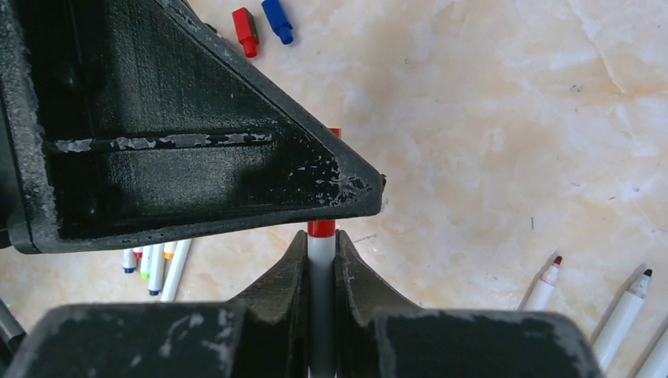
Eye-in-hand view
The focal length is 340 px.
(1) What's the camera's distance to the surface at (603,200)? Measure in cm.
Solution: 19.3 centimeters
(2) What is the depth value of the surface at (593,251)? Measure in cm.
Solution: 19.4 centimeters
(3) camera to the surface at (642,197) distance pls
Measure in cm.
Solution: 18.8 centimeters
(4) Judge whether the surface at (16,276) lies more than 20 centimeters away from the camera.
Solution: Yes
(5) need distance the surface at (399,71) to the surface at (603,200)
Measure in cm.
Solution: 14.4 centimeters
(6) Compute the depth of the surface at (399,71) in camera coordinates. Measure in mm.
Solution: 227 millimeters
